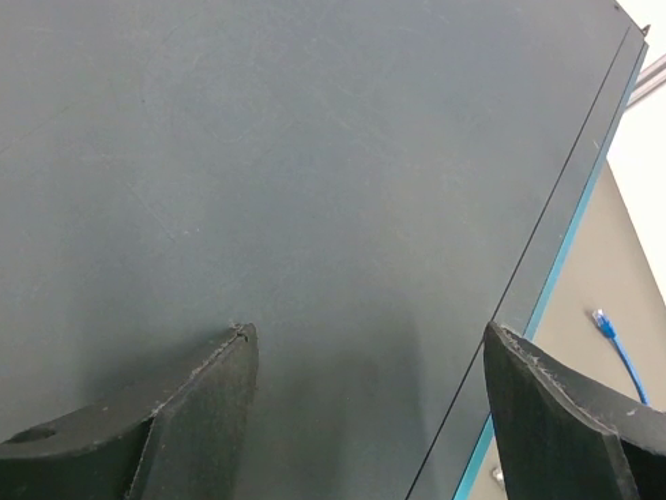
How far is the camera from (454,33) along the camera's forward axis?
0.816 ft

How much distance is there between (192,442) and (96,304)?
0.193 feet

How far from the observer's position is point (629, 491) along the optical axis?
6.2cm

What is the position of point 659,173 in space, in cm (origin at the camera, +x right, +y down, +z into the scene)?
(52.6, -12.3, 82.4)

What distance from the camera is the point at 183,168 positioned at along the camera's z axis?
16.5 centimetres

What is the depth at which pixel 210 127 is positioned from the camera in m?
0.174

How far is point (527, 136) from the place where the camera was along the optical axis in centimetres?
25.0

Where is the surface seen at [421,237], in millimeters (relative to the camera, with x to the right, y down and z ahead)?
(33, -5, 199)

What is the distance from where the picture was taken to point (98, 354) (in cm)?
13.8

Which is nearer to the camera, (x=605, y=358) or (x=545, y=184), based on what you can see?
(x=545, y=184)

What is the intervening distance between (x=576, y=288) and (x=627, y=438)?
0.683 metres

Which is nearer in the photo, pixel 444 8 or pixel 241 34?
pixel 241 34

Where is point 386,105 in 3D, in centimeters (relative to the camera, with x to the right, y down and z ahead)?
(2.1, -5.8, 21.4)

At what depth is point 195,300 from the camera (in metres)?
0.153

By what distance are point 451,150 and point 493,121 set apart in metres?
0.035

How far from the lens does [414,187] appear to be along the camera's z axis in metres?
0.206

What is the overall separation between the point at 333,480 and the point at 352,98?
13.6 cm

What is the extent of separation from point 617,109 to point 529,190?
0.352ft

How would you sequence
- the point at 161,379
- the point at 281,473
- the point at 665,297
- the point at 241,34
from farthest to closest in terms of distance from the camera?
the point at 665,297 → the point at 241,34 → the point at 281,473 → the point at 161,379

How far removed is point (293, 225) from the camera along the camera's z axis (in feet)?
0.578

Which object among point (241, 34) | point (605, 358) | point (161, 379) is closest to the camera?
point (161, 379)

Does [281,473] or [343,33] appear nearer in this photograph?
[281,473]

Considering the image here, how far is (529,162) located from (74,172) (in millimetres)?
188
